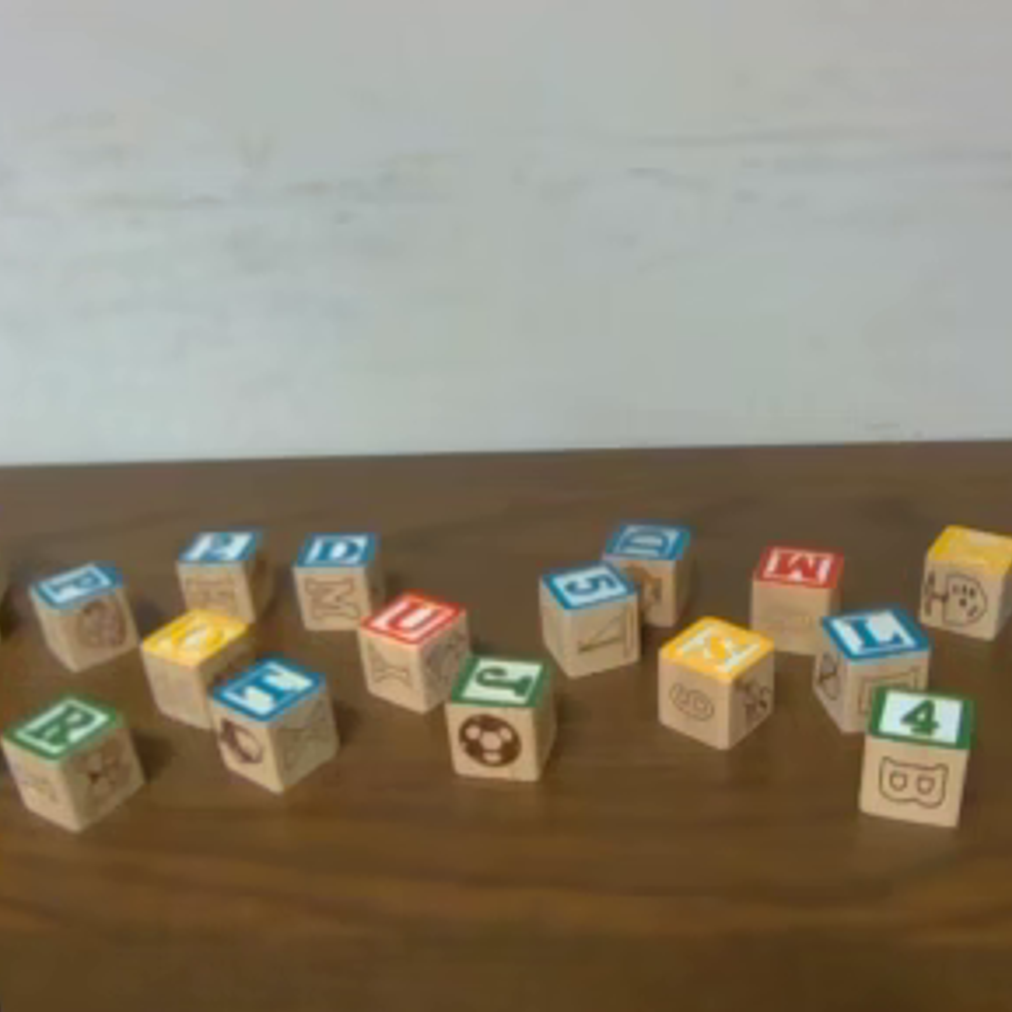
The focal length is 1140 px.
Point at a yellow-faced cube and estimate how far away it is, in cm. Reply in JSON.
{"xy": [971, 572], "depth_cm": 43.0}
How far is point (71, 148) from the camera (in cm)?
56.4
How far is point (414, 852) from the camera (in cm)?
35.7
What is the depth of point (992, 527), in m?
0.516
